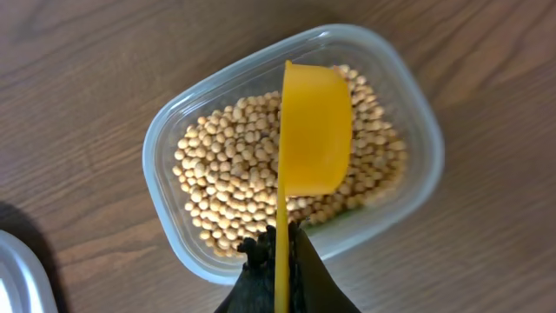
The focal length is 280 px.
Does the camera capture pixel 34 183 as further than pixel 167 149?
Yes

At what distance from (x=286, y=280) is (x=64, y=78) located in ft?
0.978

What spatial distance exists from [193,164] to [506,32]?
10.21 inches

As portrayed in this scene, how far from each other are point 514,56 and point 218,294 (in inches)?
11.77

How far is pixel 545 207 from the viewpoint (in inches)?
7.98

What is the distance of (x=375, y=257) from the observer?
21.3cm

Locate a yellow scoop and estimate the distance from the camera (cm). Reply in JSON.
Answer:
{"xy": [313, 130], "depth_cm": 11.0}

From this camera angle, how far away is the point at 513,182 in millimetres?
207

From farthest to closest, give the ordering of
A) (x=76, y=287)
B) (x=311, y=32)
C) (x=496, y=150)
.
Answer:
(x=76, y=287) → (x=496, y=150) → (x=311, y=32)

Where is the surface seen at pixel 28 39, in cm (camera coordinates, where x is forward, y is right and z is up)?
(27.2, -24.1, 11.2)

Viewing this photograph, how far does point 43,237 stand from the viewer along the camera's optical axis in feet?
0.811

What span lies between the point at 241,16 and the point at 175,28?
0.062 meters

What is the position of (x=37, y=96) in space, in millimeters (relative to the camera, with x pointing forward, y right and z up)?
(264, -225, 56)

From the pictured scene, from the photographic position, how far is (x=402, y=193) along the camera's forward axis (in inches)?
5.99

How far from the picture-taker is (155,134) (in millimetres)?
168

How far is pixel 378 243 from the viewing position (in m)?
0.214

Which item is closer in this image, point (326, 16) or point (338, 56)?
point (338, 56)

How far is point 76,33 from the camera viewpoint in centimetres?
26.7
